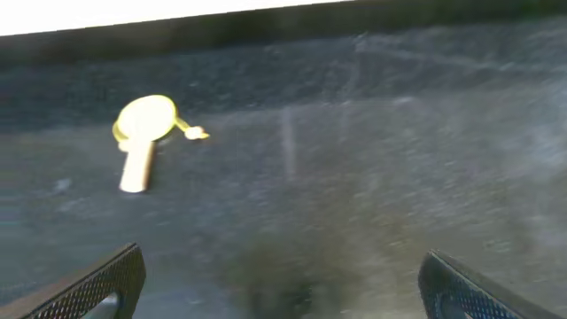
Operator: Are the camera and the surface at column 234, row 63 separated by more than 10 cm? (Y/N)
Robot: Y
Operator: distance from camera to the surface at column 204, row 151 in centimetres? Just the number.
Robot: 27.5
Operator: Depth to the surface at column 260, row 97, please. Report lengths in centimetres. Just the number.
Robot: 29.7
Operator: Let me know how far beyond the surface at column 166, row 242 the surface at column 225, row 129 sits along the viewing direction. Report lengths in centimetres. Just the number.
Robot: 4.3
